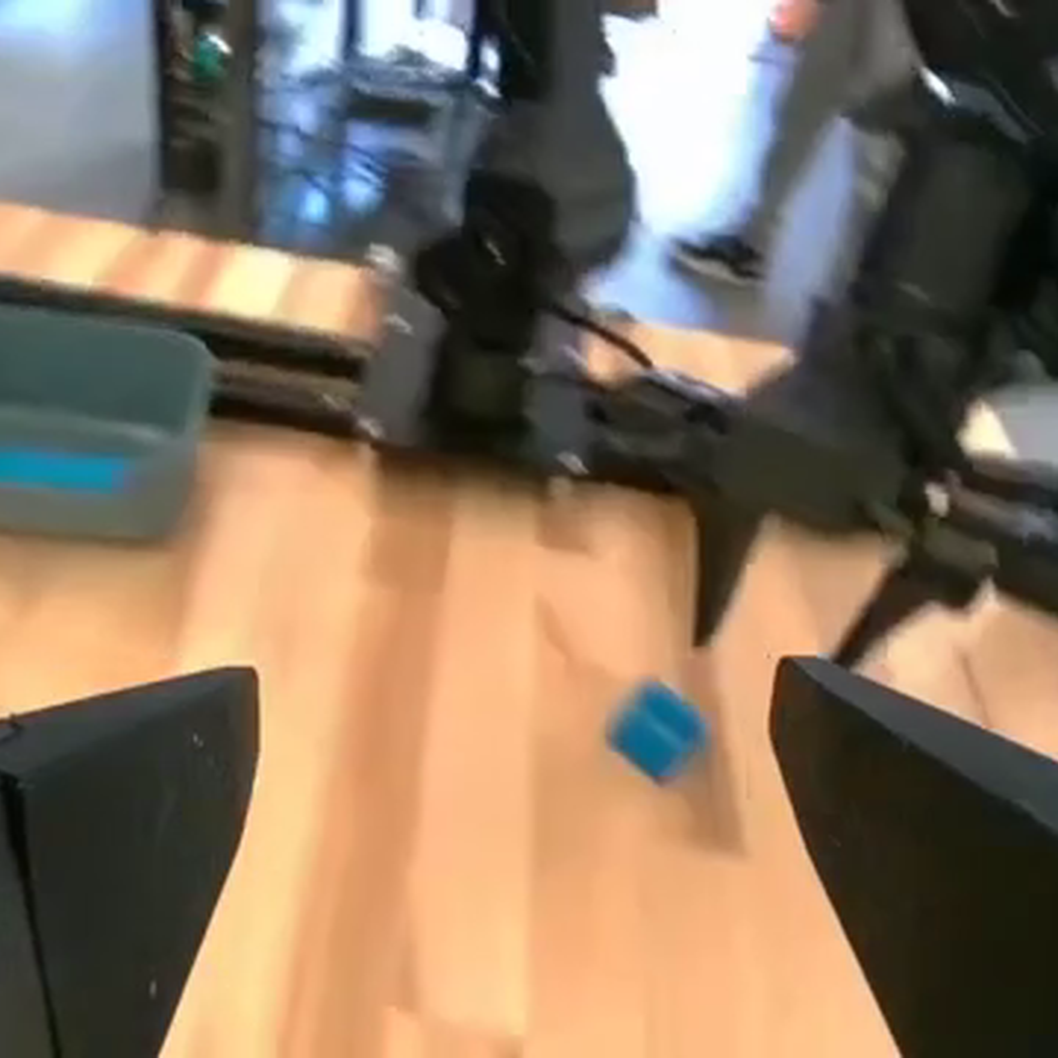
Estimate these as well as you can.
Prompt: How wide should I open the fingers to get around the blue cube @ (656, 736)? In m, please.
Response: 0.032m.

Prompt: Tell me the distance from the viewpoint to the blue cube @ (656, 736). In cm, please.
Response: 39.2cm.

